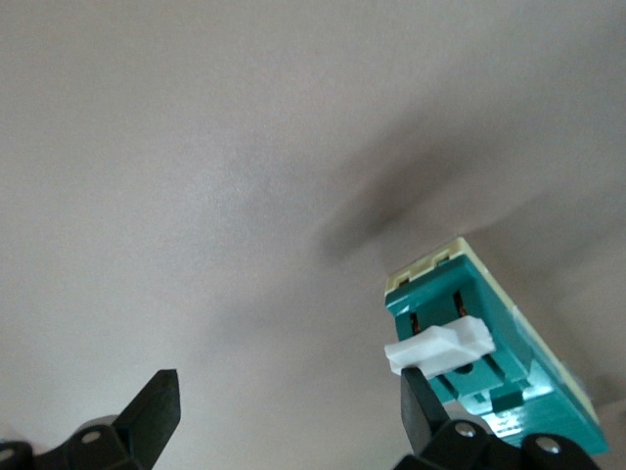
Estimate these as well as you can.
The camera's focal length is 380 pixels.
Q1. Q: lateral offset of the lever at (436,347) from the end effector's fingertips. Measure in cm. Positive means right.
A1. 5.8

